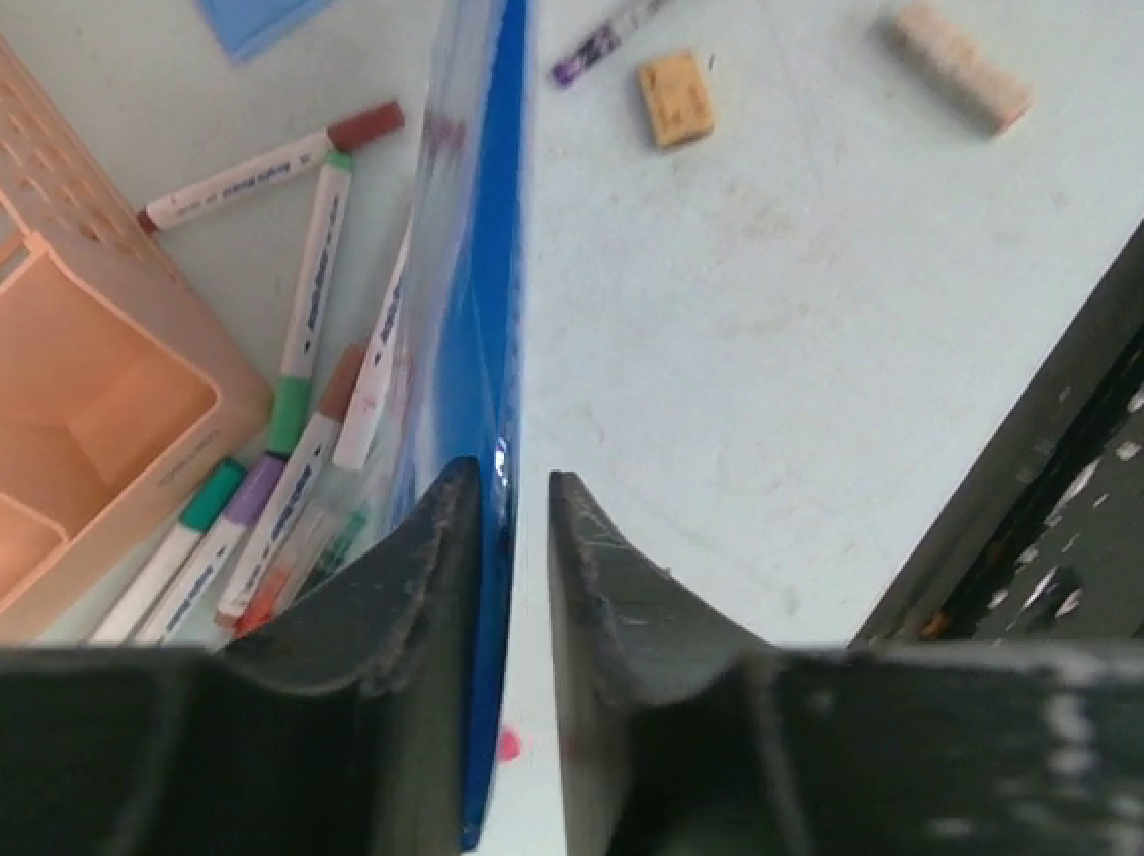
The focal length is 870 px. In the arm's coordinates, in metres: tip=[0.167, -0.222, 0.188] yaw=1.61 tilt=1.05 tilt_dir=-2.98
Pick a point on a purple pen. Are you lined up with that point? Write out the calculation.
Purple pen: at (628, 15)
Going straight down, the gripper lands at: (617, 504)
Error right in the image ~ 0.010 m
Error up in the image ~ 0.188 m
Image right, in the arm's axes = (cos(yaw), sin(yaw)) = (cos(1.61), sin(1.61)) = (-0.039, 0.999)
Image up, in the arm's axes = (-sin(yaw), cos(yaw)) = (-0.999, -0.039)
Move = error right * image right + error up * image up = 0.010 * (-0.039, 0.999) + 0.188 * (-0.999, -0.039) = (-0.188, 0.003) m
New position = tip + move = (0.167, -0.222) + (-0.188, 0.003) = (-0.021, -0.219) m
Length of the move = sqrt((-0.188)**2 + 0.003**2) = 0.188 m
Lined up (within 0.02 m)? 0.188 >= 0.02, so no
